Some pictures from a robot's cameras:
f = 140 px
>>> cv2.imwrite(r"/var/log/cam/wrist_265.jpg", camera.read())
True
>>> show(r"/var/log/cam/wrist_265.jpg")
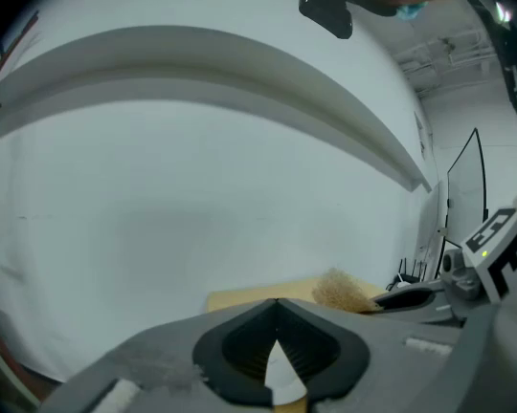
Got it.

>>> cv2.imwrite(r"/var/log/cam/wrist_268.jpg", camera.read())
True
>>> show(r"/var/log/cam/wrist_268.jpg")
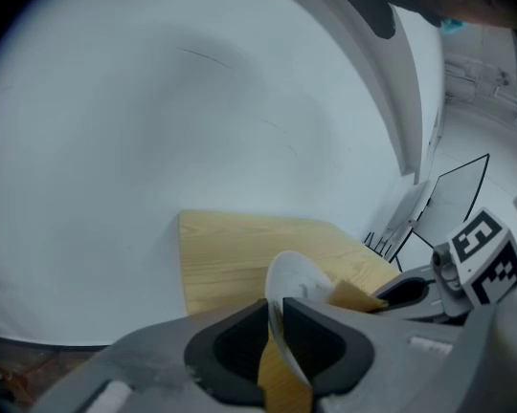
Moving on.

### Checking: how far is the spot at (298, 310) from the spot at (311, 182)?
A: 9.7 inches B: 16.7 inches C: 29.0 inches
B

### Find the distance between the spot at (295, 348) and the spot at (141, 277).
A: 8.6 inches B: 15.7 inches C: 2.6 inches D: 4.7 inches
B

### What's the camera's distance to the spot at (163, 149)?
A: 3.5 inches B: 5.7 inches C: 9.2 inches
C

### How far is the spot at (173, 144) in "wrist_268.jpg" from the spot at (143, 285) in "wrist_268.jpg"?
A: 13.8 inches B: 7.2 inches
A

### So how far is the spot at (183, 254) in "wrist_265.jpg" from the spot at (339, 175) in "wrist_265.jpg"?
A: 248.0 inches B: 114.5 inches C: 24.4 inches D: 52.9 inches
C

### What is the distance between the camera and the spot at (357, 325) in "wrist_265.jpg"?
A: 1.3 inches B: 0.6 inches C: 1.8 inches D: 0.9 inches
C

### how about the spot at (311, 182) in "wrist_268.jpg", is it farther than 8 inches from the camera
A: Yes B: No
A

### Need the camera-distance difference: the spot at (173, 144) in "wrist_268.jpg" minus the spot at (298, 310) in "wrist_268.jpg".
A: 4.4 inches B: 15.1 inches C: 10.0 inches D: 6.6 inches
D

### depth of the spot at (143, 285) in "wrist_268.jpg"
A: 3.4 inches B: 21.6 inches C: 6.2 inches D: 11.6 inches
D

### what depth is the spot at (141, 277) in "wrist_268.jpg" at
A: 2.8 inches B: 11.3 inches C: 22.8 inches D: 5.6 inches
B

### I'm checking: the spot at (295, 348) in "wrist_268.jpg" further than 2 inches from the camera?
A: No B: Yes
B

